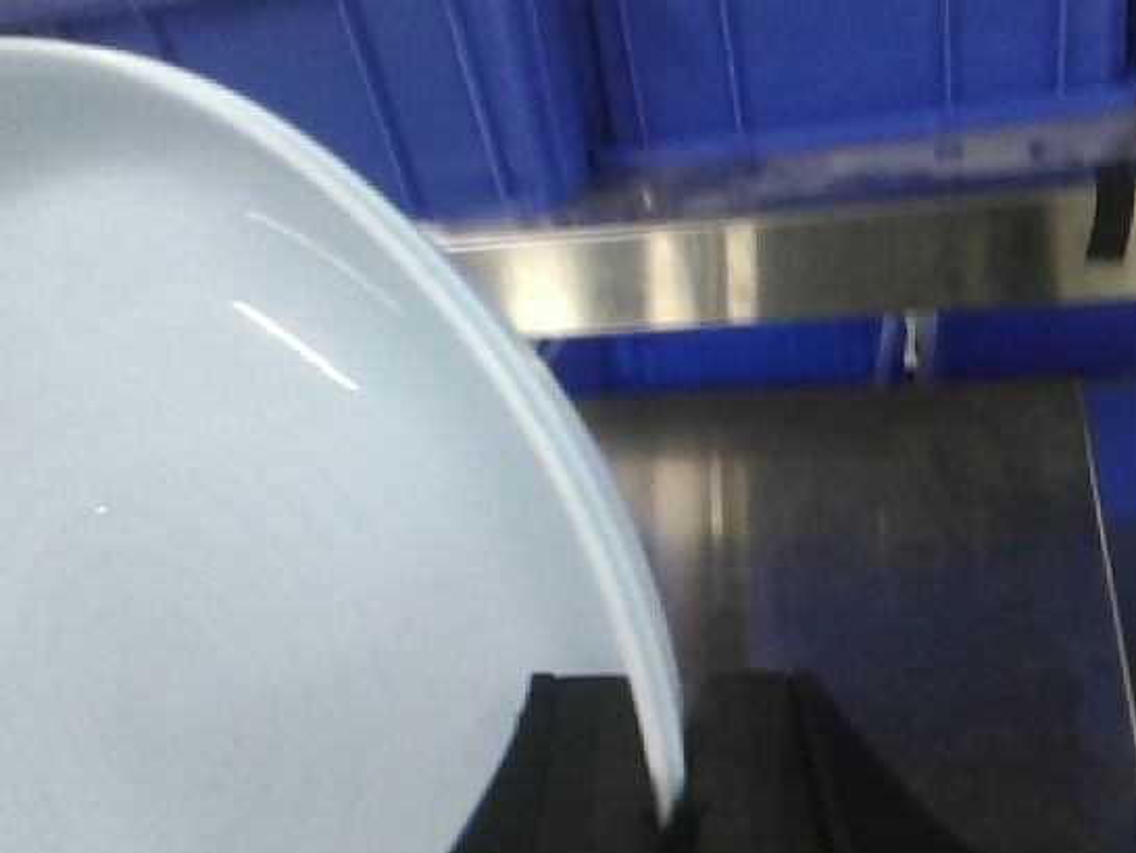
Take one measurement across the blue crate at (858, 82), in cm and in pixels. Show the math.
True size ≈ 30.1 cm
Endpoints: (607, 82), (1126, 82)
Size in pixels = 1126 − 607 = 519 px
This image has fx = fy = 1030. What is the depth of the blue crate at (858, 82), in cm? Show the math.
Depth = focal length × true size ÷ size in pixels = 1030 × 30.1 ÷ 519 = 59.7 cm
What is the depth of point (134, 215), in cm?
13.0
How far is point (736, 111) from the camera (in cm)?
63.3
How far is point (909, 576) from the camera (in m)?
0.448
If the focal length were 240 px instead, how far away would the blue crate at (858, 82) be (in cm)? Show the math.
Depth = focal length × true size ÷ size in pixels = 240 × 30.1 ÷ 519 = 13.9 cm
